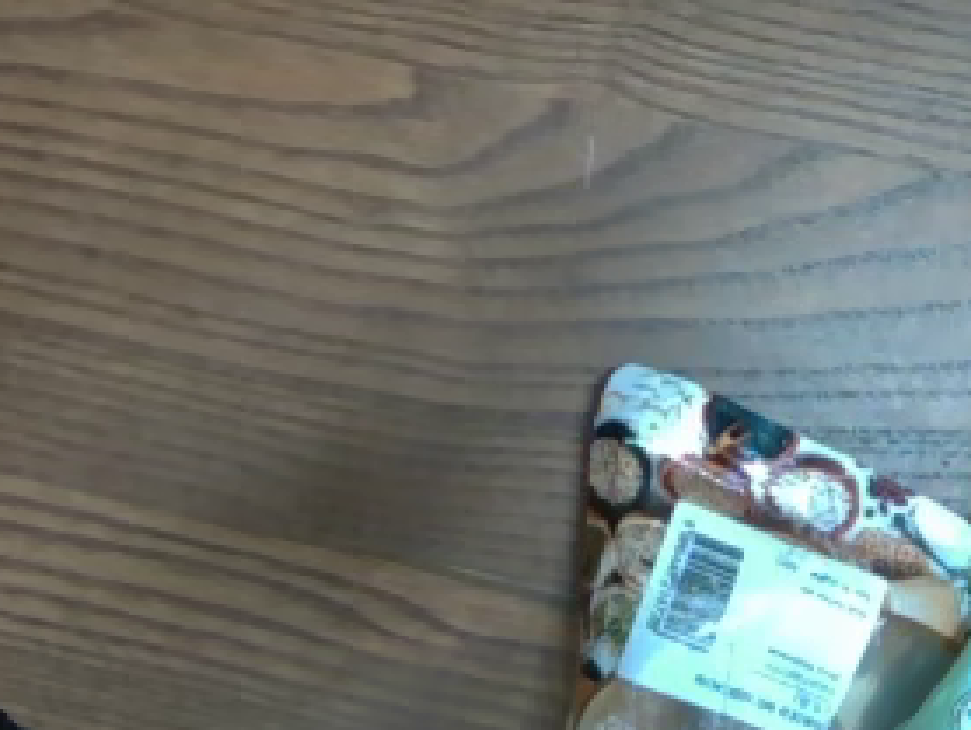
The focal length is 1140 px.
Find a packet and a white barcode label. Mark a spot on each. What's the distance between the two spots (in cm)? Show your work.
Packet: at (892, 682), depth ≈ 24.1 cm
White barcode label: at (759, 612), depth ≈ 24.0 cm
Gap across the image ≈ 3.2 cm
Depth gap = 24.1 − 24.0 = 0.1 cm
Distance = √(gap across the image² + depth gap²) = √(3.2² + 0.1²) = 3.2 cm
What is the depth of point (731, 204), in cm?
27.8
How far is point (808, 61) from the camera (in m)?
0.28
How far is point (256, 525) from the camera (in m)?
0.28
